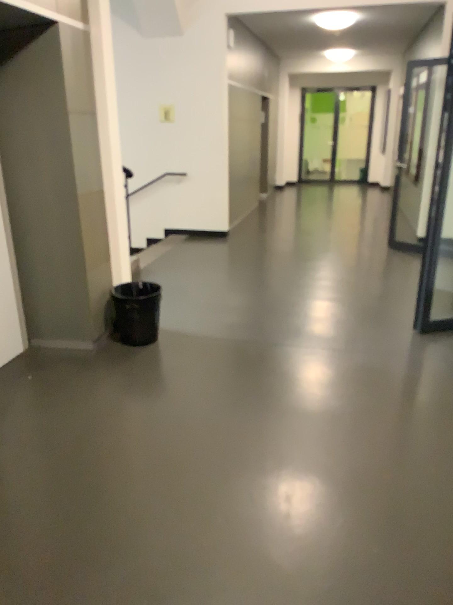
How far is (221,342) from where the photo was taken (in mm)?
3674

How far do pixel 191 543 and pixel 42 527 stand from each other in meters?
0.60

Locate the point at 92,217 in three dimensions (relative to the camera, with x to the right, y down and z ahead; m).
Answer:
(-0.92, -0.54, 3.42)

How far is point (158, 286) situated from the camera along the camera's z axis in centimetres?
423

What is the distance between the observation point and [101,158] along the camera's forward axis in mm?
3365

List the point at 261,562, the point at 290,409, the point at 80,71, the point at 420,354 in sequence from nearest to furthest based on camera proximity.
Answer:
the point at 261,562, the point at 290,409, the point at 80,71, the point at 420,354

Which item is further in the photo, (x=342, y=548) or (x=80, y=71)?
(x=80, y=71)

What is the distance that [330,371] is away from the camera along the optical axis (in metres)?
3.22

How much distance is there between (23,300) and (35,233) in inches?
19.9

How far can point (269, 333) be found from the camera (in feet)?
12.5

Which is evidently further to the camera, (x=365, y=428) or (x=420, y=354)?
(x=420, y=354)

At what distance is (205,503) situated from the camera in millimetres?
2102

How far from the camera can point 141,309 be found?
353 centimetres

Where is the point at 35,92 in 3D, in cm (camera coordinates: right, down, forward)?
(-115, -123, 301)

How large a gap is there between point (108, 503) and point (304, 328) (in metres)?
2.19

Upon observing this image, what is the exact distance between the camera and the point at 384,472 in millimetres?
2275

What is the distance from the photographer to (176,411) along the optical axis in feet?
9.17

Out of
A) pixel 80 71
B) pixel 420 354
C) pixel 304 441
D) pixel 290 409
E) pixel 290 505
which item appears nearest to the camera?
pixel 290 505

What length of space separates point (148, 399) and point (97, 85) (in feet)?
6.67

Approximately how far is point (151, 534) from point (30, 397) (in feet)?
4.47

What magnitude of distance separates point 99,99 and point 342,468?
2.67m

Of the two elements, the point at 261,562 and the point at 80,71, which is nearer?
the point at 261,562

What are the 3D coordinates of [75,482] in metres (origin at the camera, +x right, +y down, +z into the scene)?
(-0.67, 0.83, 2.22)
